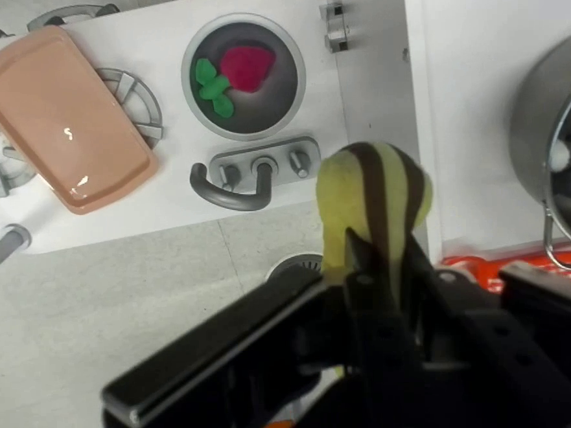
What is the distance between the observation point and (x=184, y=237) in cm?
125.6

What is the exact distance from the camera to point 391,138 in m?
0.347

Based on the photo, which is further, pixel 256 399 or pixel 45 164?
pixel 45 164

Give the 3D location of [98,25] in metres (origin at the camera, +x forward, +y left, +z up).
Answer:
(0.605, 0.236, 0.238)

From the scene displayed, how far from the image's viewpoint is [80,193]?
68.1cm

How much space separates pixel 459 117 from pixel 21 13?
108.6cm

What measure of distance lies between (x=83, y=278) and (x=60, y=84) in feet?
2.709

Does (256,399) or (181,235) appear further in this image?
(181,235)

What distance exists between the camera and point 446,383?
90 mm

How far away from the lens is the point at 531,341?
93mm

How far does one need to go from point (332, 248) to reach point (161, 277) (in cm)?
120.4

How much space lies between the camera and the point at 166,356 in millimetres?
97

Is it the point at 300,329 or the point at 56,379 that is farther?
the point at 56,379

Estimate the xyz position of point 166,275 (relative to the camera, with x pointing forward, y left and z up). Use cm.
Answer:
(130.7, 32.4, -16.8)

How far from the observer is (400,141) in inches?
12.56

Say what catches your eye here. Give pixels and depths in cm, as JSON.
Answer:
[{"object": "sink", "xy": [277, 107], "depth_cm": 65.9}, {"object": "silver pot", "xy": [536, 126], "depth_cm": 23.0}, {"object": "magenta plush", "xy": [247, 68], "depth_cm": 64.6}]

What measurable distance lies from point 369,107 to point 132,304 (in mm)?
1118

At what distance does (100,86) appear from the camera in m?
0.613
